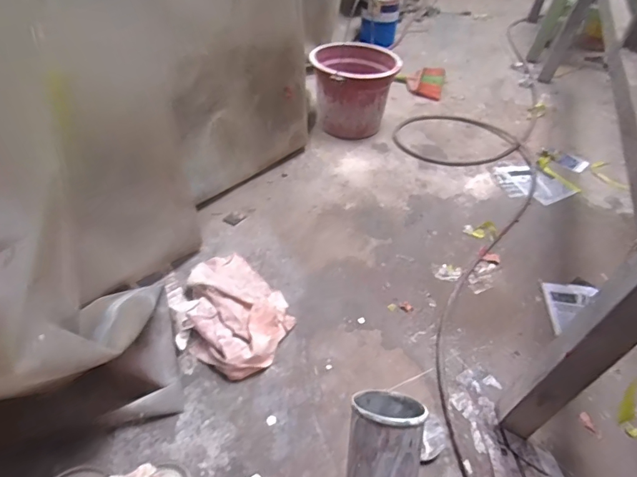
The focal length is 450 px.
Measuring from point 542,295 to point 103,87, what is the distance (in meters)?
0.981

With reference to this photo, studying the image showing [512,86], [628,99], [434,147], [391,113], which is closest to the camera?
[628,99]

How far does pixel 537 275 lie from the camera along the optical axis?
1.046 metres

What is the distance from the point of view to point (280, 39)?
1104 millimetres

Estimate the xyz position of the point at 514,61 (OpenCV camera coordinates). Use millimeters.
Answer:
(931, -840, 2140)

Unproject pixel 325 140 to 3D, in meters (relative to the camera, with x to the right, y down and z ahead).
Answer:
(0.022, -0.331, 1.521)

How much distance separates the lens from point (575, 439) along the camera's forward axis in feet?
2.467

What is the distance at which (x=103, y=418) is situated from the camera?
0.728 m

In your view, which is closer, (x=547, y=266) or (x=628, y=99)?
(x=628, y=99)

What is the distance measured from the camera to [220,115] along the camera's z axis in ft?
3.617

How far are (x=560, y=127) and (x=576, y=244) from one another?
2.389 ft

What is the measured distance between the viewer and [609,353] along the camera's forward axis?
1.818 feet

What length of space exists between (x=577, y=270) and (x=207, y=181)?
2.989 feet

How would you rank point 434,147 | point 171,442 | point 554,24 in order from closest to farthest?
point 171,442
point 434,147
point 554,24

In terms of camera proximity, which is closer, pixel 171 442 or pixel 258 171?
pixel 171 442

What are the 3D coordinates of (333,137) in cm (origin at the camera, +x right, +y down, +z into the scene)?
(5.0, -34.6, 153.7)

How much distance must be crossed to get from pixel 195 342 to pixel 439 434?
1.538 feet

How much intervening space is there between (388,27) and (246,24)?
1437 millimetres

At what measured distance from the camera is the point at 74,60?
73.3 cm

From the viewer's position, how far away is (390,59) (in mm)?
1505

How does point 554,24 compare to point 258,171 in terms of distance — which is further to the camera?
point 554,24

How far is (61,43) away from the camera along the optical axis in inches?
27.72

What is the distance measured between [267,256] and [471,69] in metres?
1.501
